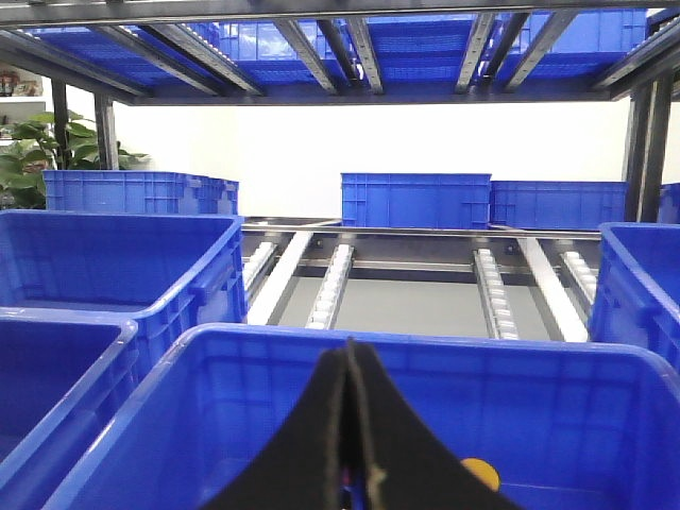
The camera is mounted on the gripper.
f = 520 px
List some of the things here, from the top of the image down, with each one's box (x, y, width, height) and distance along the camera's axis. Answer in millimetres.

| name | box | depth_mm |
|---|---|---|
| metal shelving rack | [0, 0, 680, 342] | 1162 |
| blue plastic bin | [498, 8, 149, 72] | 1552 |
| blue plastic bin | [221, 20, 133, 67] | 1741 |
| blue plastic bin | [27, 26, 185, 63] | 1662 |
| blue plastic bin | [44, 170, 194, 45] | 1597 |
| blue plastic bin | [342, 173, 149, 57] | 1528 |
| blue plastic bin | [491, 181, 136, 49] | 1784 |
| blue plastic bin | [658, 183, 22, 40] | 1745 |
| blue plastic bin | [0, 210, 246, 156] | 868 |
| blue plastic bin | [590, 223, 90, 148] | 587 |
| blue plastic bin | [0, 312, 144, 198] | 556 |
| blue plastic bin | [46, 325, 634, 185] | 488 |

